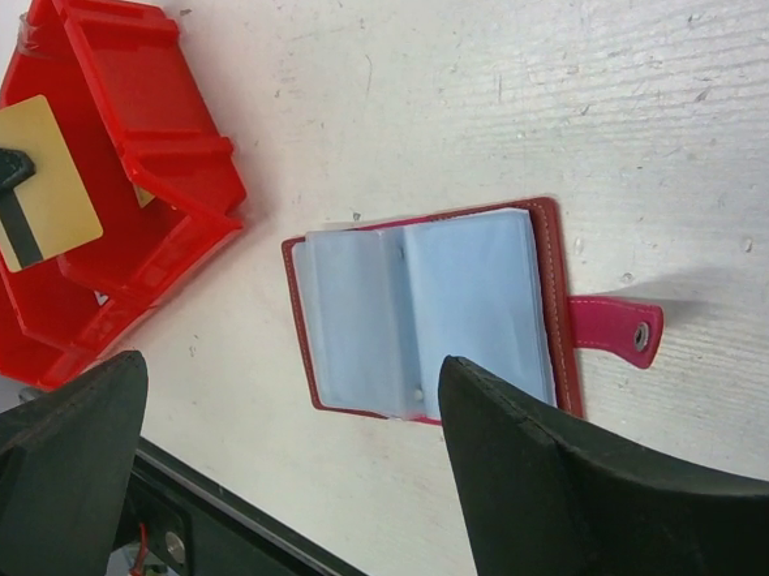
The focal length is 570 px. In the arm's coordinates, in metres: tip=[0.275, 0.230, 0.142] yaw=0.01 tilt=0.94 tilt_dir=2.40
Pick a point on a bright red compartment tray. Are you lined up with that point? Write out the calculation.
Bright red compartment tray: pixel (97, 59)
Spot straight below the gripper: (508, 276)
Error right in the image ≈ -0.224 m
Error up in the image ≈ 0.096 m
Image right, in the arm's axes = (cos(yaw), sin(yaw)) = (cos(0.01), sin(0.01)) = (1.000, 0.010)
Image up, in the arm's axes = (-sin(yaw), cos(yaw)) = (-0.010, 1.000)
Move = error right * image right + error up * image up = -0.224 * (1.000, 0.010) + 0.096 * (-0.010, 1.000) = (-0.225, 0.094) m
New position = tip + move = (0.275, 0.230) + (-0.225, 0.094) = (0.050, 0.324) m
Distance to move = sqrt((-0.225)^2 + 0.094^2) = 0.244 m
Lined up (within 0.02 m)? 0.244 >= 0.02, so no
